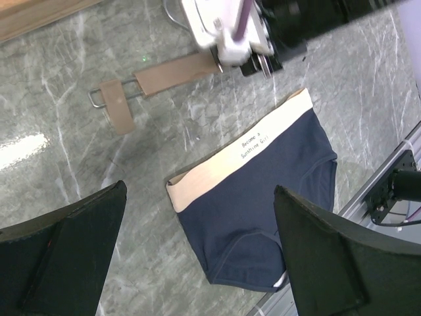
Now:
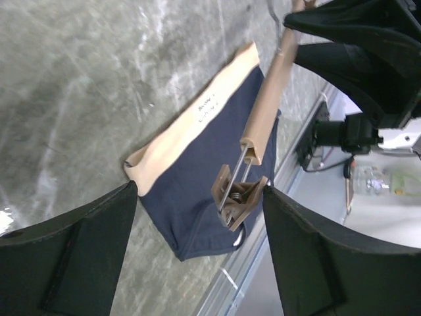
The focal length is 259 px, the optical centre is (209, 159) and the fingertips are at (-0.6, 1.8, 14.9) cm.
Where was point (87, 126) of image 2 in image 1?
[142, 150]
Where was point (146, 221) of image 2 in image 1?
[181, 237]
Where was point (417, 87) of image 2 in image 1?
out of view
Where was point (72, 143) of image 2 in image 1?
[129, 161]
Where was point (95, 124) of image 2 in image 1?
[148, 149]
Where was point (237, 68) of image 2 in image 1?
[286, 111]
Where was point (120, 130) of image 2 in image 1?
[167, 155]
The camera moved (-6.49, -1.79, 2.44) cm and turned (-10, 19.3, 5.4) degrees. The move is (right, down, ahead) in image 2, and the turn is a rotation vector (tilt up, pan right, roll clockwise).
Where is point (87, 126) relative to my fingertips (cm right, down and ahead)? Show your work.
In image 1: (142, 150)
Lens distortion: small
Corrected for the turn = (142, 150) rotated by (10, -19.3, -5.4) degrees = (30, 110)
Parallax in x = 30 − 87 = -57 px
Pixels from centre = 30 − 209 = -179 px
Depth = (focal length × move right − pixels from centre × move ahead) ÷ parallax = (259 × (-6.49) − (-179) × 2.44) ÷ (-57) = (-1680.91 − (-436.76)) ÷ (-57) = -1244.15 ÷ (-57) = 21.8 cm
Right of the camera = (x − centre x) × depth ÷ focal length = (87 − 209) × 21.8 ÷ 259 = -10.3 cm
Down from the camera = (y − centre y) × depth ÷ focal length = (126 − 159) × 21.8 ÷ 259 = -2.8 cm
From the fingertips = (right, down, depth) − fingertips = (-10.3, -2.8, 21.8) − (-0.6, 1.8, 14.9) = (-9.7, -4.6, 6.9) cm
Would the fingertips close on that exact spot? no
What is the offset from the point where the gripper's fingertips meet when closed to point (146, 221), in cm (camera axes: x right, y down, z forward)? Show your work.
In image 1: (181, 237)
Lens distortion: small
Corrected for the turn = (181, 237) rotated by (10, -19.3, -5.4) degrees = (95, 201)
Parallax in x = 95 − 146 = -51 px
Pixels from centre = 95 − 209 = -114 px
Depth = (focal length × move right − pixels from centre × move ahead) ÷ parallax = (259 × (-6.49) − (-114) × 2.44) ÷ (-51) = (-1680.91 − (-278.16)) ÷ (-51) = -1402.75 ÷ (-51) = 27.5 cm
Right of the camera = (x − centre x) × depth ÷ focal length = (146 − 209) × 27.5 ÷ 259 = -6.7 cm
Down from the camera = (y − centre y) × depth ÷ focal length = (221 − 159) × 27.5 ÷ 259 = 6.6 cm
From the fingertips = (right, down, depth) − fingertips = (-6.7, 6.6, 27.5) − (-0.6, 1.8, 14.9) = (-6.1, 4.8, 12.6) cm
Would the fingertips close on that exact spot? no
